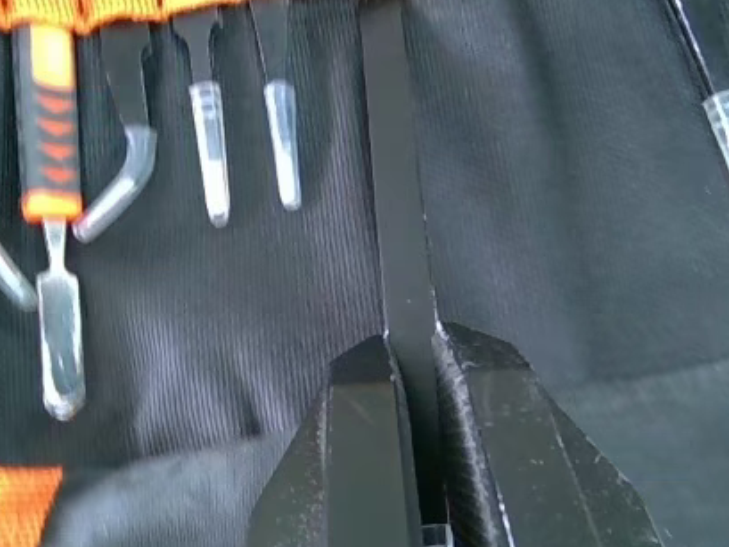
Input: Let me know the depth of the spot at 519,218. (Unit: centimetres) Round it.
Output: 12 centimetres.
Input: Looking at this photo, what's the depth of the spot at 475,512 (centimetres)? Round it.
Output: 7 centimetres.
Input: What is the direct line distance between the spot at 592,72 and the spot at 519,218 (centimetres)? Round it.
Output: 3 centimetres.
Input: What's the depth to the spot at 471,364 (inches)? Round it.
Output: 3 inches.
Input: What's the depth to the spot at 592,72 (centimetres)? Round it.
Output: 13 centimetres.
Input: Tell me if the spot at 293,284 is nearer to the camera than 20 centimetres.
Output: Yes.
